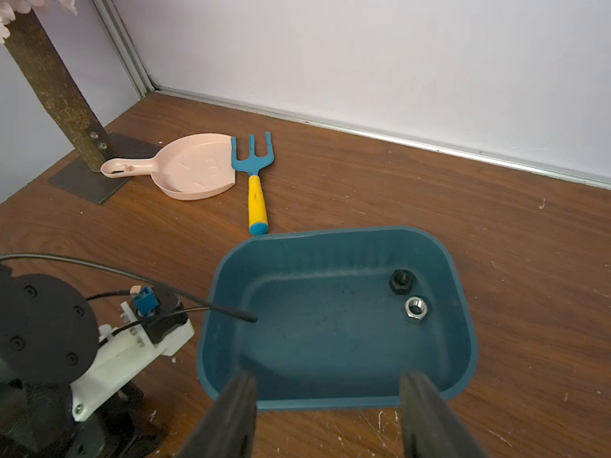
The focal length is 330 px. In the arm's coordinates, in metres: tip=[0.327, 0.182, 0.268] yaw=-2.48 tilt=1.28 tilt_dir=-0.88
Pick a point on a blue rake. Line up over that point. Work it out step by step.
Blue rake: pixel (256, 187)
Where the gripper would land: below the picture
Error right in the picture ~ -0.122 m
Error up in the picture ~ 0.355 m
Picture right, in the arm's axes = (cos(yaw), sin(yaw)) = (cos(-2.48), sin(-2.48)) = (-0.789, -0.614)
Picture up, in the arm's axes = (-sin(yaw), cos(yaw)) = (0.614, -0.789)
Move = error right * picture right + error up * picture up = -0.122 * (-0.789, -0.614) + 0.355 * (0.614, -0.789) = (0.314, -0.205) m
New position = tip + move = (0.327, 0.182) + (0.314, -0.205) = (0.641, -0.023) m
Distance to move = sqrt(0.314**2 + (-0.205)**2) = 0.375 m
Lined up to begin with (within 0.02 m)? 0.375 >= 0.02, so no
